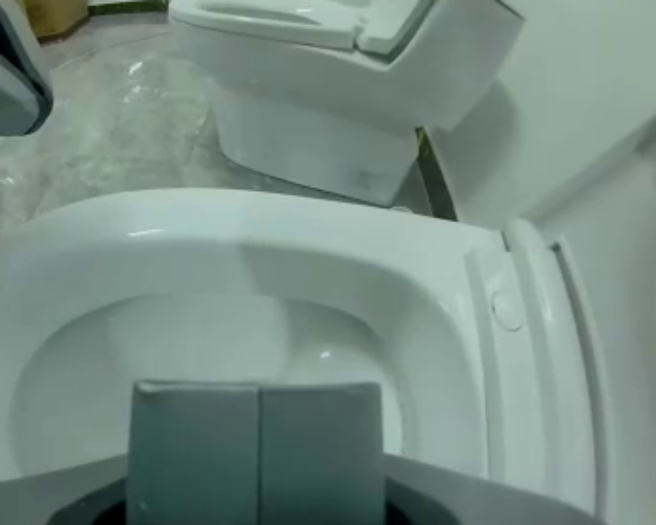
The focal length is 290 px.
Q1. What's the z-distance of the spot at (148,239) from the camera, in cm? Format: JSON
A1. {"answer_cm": 17}

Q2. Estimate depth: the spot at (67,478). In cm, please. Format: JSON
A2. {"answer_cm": 4}

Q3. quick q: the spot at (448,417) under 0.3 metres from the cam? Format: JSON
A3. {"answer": true}

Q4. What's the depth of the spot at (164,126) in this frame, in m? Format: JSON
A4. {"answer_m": 0.85}

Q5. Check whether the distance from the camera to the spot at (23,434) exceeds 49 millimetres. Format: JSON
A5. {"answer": true}

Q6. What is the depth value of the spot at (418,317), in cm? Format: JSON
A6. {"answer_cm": 24}

